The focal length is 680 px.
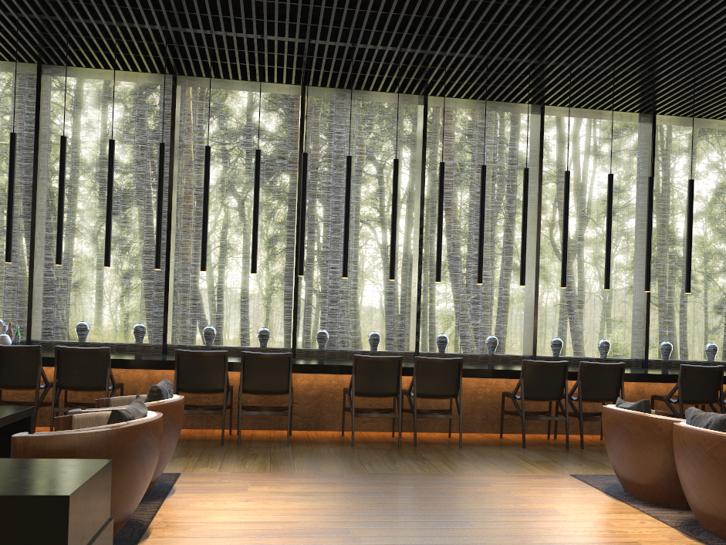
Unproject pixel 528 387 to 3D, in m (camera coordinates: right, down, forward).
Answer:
(1.58, 1.09, 6.45)

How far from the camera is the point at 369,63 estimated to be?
771 centimetres

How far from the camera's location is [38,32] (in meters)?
7.10

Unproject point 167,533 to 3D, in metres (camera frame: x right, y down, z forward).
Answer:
(-0.99, 1.32, 3.37)

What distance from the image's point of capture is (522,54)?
24.1ft

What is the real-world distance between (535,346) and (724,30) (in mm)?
3920

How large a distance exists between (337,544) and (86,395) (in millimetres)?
4210

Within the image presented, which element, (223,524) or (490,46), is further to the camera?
(490,46)

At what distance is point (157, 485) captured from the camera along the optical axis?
14.2 ft

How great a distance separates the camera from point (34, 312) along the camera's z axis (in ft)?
25.6

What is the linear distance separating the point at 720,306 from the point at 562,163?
9.30 feet

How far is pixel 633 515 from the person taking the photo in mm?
4037

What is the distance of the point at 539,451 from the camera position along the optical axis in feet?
20.2

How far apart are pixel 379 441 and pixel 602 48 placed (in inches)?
179

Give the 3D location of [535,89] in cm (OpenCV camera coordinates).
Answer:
(206, -219, 836)

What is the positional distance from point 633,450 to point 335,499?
6.34ft

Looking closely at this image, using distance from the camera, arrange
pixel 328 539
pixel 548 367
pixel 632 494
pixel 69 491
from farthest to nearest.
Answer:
pixel 548 367
pixel 632 494
pixel 328 539
pixel 69 491

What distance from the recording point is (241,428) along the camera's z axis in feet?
22.3

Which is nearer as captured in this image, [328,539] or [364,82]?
[328,539]

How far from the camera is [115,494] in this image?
10.1ft

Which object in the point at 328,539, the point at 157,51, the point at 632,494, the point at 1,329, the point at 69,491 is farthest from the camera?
the point at 157,51

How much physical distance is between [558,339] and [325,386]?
3341 mm

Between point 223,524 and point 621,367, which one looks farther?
point 621,367
